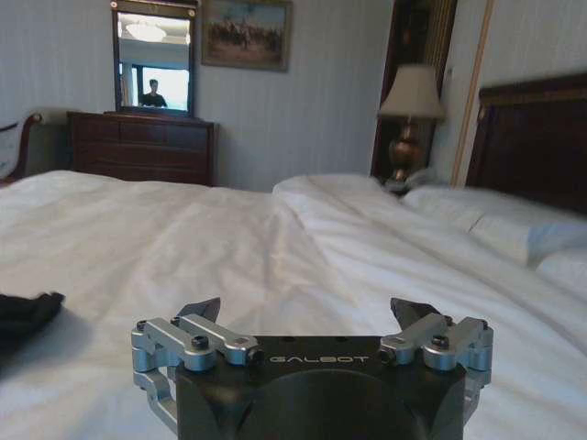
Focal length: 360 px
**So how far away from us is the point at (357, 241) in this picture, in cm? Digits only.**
75.5

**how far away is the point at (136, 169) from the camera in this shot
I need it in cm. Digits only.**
301.5

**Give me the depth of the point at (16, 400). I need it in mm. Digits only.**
379

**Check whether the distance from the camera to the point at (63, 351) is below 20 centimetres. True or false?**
false

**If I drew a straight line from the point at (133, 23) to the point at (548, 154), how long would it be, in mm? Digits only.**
3281

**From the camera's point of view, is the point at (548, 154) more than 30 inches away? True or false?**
true

